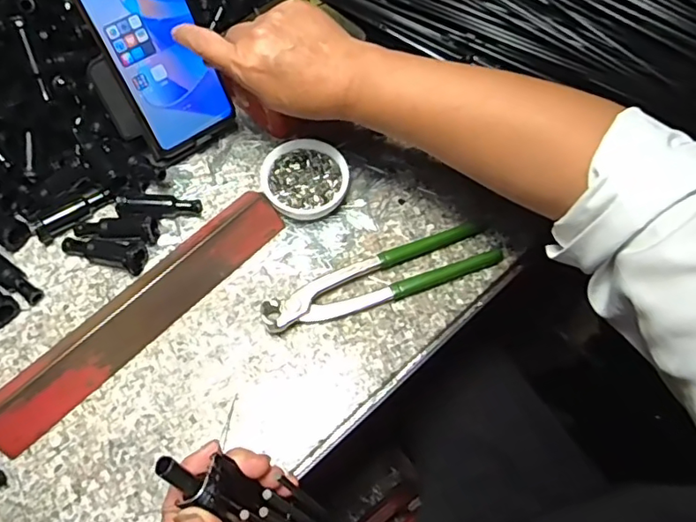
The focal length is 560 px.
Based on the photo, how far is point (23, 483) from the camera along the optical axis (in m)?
0.390

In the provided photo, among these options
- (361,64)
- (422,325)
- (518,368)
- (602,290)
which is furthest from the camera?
(518,368)

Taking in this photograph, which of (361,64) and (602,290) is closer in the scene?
(602,290)

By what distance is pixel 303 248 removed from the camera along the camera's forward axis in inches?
18.62

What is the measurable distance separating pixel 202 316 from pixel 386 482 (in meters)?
0.812

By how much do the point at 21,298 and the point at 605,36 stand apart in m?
0.506

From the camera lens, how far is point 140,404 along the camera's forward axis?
0.415m

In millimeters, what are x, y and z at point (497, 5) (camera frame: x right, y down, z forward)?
(126, -215, 473)

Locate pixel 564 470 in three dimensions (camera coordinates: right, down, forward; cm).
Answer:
(20.7, 20.1, 53.8)

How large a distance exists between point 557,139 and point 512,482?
340mm

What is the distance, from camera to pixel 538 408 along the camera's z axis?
1.909ft

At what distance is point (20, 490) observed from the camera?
0.388 meters

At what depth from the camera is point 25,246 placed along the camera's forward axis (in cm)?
46.9

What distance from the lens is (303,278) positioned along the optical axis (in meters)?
0.459

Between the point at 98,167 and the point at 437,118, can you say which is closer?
the point at 437,118

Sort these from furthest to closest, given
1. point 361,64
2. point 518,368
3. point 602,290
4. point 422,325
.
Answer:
point 518,368
point 422,325
point 361,64
point 602,290

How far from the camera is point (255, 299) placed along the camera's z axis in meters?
0.453

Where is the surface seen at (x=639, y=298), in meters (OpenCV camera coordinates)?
(0.158, 0.020, 0.302)

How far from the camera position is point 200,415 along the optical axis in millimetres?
412

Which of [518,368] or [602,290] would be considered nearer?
[602,290]

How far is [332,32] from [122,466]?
0.341 meters

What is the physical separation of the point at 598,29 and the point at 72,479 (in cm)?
52.0

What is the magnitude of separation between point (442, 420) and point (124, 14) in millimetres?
450
